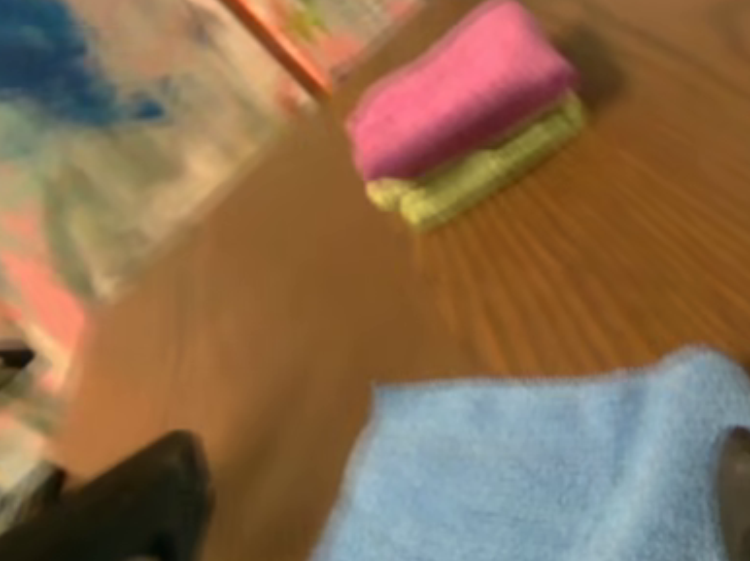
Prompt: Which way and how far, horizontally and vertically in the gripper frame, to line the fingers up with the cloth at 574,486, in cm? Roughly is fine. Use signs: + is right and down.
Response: (5, 12)

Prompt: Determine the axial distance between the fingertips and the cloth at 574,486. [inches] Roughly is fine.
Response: 4

